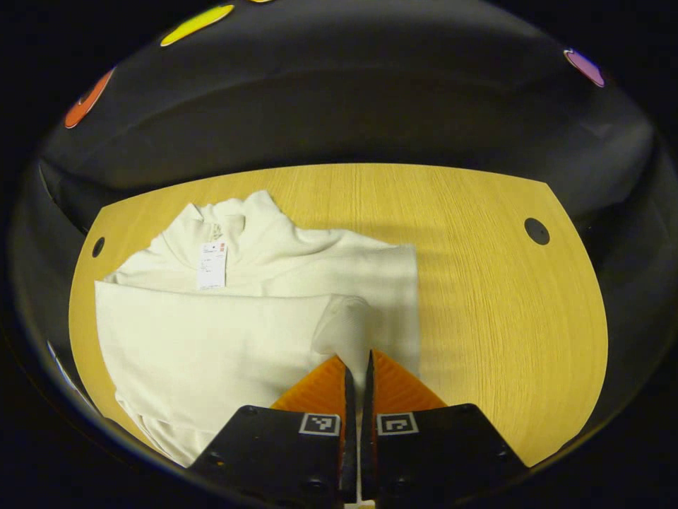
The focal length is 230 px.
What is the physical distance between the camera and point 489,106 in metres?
0.182

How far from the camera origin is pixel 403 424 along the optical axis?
5.5 centimetres

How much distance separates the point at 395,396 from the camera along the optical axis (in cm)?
8.2

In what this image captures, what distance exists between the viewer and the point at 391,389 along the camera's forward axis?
88 mm

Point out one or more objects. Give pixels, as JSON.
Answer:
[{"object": "wooden table", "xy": [499, 312]}, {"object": "cream garment", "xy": [252, 312]}, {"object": "paper tag", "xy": [212, 264]}]

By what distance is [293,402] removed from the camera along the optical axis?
79mm

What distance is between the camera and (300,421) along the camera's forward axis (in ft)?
0.194

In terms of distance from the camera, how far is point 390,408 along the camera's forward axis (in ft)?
0.240
